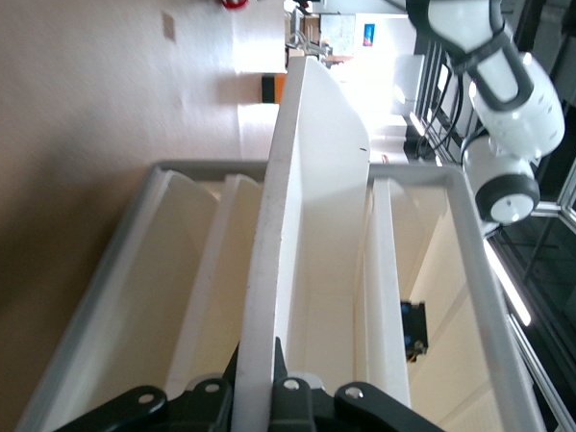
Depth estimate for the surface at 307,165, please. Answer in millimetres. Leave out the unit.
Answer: 291
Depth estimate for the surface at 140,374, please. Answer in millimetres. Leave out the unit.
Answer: 271
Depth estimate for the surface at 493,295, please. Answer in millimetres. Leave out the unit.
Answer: 248
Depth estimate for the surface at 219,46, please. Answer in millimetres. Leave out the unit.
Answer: 567
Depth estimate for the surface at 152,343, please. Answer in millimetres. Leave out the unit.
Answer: 286
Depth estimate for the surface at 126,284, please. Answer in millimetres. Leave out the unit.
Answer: 268
